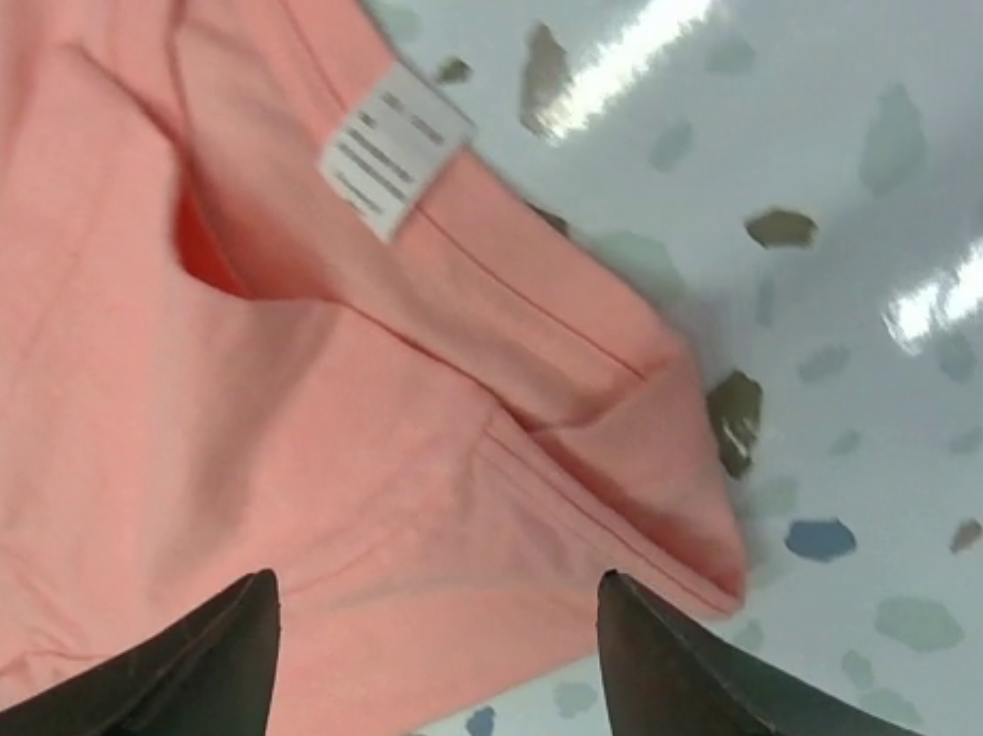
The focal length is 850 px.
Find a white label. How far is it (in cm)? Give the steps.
Location: (405, 131)
Endpoints: (350, 200), (434, 93)
Span in the image = √((434 − 350)² + (200 − 93)²) = 136 px
True span ≈ 3.4 cm
Distance = focal length × true span ÷ span in the image = 850 × 3.4 ÷ 136 = 21.2 cm
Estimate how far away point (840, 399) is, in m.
0.191
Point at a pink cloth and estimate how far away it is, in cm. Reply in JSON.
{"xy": [86, 364], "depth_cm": 27.1}
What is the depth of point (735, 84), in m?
0.174
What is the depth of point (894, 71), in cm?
16.3
